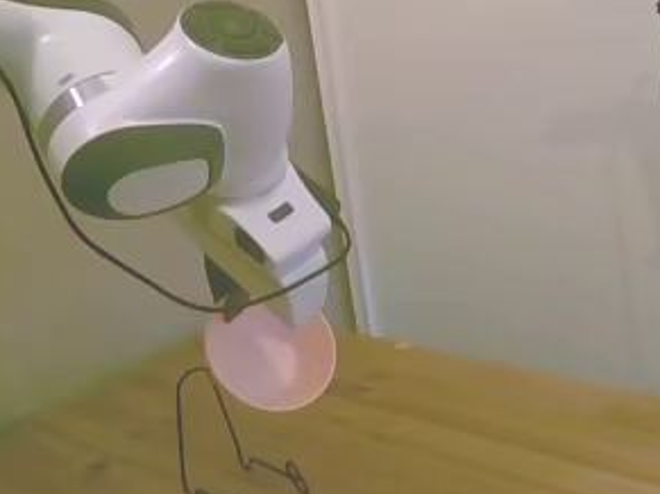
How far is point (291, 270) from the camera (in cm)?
70.2
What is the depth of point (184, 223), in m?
0.788
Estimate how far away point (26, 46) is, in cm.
62.1
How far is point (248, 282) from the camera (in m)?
0.760
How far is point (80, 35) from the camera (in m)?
0.623
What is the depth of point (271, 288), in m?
0.737
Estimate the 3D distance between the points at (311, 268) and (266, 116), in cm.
14.5
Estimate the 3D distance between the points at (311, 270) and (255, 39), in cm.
20.1
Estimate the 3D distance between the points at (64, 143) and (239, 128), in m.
0.115
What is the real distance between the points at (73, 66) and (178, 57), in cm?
7.7
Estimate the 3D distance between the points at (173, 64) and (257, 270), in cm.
21.2
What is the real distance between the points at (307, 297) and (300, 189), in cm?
8.9
